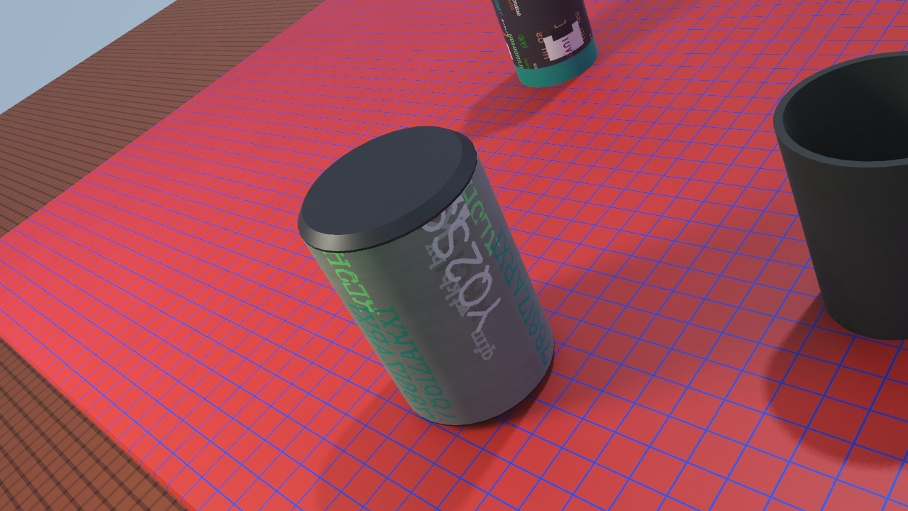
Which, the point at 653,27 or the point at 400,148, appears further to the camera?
the point at 653,27

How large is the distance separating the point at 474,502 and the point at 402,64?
452mm

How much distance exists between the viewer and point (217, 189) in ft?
1.97

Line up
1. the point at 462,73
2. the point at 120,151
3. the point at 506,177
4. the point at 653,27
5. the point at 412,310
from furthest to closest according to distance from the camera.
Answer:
the point at 120,151
the point at 462,73
the point at 653,27
the point at 506,177
the point at 412,310

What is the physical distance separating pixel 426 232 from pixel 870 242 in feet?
0.48

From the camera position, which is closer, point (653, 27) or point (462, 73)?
point (653, 27)

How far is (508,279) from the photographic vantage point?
0.950 feet

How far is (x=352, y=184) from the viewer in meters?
0.28

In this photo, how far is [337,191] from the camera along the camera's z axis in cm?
28.5

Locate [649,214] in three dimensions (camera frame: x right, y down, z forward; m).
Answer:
(0.100, -0.021, 0.380)

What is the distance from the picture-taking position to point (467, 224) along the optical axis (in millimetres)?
265

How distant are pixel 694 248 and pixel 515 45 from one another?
22.9 centimetres

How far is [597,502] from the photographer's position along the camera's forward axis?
0.888 feet

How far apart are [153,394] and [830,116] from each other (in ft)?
1.20

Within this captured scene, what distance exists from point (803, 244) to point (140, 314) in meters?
0.40

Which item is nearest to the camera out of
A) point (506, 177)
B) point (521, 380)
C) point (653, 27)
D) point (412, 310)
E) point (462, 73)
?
point (412, 310)

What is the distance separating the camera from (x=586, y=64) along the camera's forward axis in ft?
1.71

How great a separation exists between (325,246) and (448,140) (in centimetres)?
6.2

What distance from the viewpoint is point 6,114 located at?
3950 millimetres

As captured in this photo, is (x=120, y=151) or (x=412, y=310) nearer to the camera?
(x=412, y=310)

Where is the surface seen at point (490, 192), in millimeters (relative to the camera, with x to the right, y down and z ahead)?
(14, -24, 281)

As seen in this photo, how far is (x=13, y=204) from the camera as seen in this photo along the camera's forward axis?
2823 millimetres

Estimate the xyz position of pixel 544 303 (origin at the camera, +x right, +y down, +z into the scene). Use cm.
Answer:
(4.4, 2.3, 36.0)
